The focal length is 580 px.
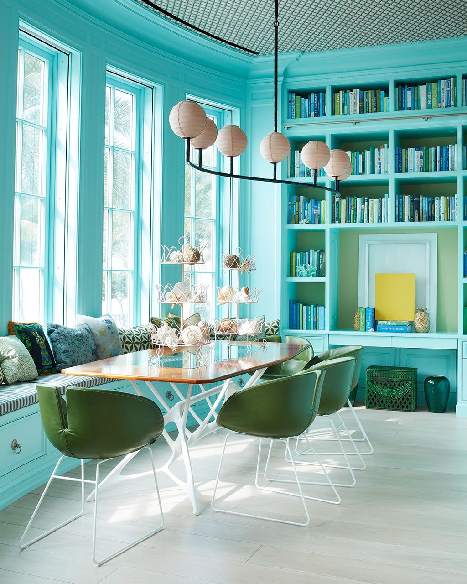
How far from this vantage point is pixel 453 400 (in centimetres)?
627

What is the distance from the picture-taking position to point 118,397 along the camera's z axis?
276 cm

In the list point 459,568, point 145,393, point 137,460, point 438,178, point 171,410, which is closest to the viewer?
point 459,568

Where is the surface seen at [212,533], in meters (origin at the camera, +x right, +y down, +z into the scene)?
(-0.11, 1.23, 2.99)

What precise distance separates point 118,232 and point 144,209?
16.1 inches

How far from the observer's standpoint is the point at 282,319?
6438 millimetres

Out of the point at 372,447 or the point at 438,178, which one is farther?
the point at 438,178

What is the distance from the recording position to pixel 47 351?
169 inches

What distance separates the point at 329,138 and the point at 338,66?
2.52 ft

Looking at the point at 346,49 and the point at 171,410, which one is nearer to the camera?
the point at 171,410

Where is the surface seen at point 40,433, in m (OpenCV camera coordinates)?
(-1.22, 0.89, 3.69)

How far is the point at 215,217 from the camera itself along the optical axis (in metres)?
6.43

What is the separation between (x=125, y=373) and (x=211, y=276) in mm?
3403

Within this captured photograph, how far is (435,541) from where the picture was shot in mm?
2895

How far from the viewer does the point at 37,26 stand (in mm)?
4410

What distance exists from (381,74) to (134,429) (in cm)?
489

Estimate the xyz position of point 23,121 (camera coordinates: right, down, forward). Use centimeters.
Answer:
(-161, -130, 447)

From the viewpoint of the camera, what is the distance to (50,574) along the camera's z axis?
8.34 ft

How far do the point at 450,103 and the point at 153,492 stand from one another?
4.80m

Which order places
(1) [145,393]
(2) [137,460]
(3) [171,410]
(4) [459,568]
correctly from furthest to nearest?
1. (1) [145,393]
2. (2) [137,460]
3. (3) [171,410]
4. (4) [459,568]

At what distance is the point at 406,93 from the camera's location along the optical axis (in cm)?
614

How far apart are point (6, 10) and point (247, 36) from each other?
251cm

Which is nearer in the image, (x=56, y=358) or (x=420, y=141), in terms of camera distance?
(x=56, y=358)
